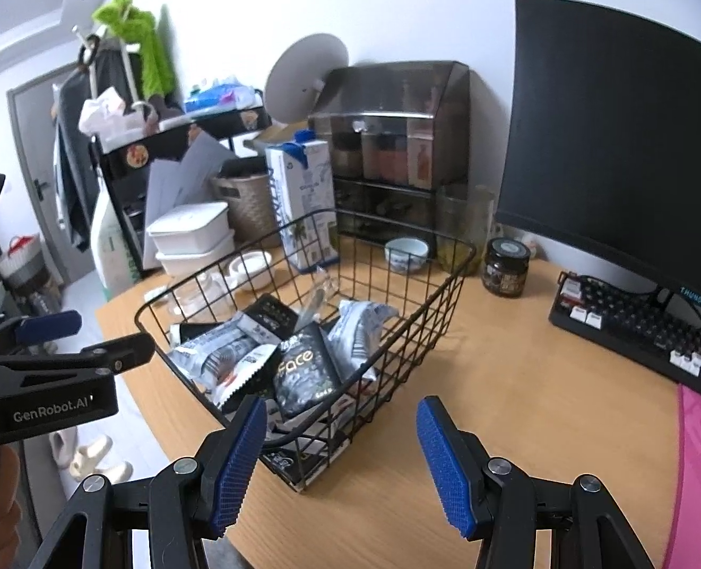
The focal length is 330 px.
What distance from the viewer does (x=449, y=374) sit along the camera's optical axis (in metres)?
0.322

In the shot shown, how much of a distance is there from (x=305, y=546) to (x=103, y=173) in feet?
2.124

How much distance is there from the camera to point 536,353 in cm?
33.2

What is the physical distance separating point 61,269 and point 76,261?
185 mm

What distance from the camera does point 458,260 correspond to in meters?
0.467

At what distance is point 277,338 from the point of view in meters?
0.274

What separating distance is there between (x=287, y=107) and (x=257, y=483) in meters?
0.600

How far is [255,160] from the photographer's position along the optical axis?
0.544m

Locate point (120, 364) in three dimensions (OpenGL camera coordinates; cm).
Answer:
(-11.7, -3.8, -13.3)

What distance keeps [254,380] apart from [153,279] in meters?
0.474

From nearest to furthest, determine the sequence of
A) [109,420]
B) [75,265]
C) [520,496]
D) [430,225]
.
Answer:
[520,496] → [430,225] → [109,420] → [75,265]

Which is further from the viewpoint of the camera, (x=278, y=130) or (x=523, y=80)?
(x=278, y=130)

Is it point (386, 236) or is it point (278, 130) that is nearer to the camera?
point (386, 236)

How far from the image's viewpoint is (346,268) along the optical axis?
0.517 meters

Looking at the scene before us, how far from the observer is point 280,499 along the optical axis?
220mm

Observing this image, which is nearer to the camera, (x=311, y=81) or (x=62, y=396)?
(x=62, y=396)

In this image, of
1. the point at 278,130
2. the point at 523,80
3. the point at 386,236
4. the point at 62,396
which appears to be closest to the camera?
the point at 62,396

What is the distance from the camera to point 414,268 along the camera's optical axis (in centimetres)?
47.8

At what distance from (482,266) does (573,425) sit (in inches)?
10.73

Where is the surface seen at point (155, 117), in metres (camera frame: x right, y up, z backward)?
(-0.391, 0.354, -0.523)

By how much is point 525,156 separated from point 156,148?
0.598 metres

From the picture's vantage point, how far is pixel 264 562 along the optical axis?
0.563 feet

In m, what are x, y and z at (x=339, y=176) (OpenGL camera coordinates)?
(-0.017, 0.189, -0.554)
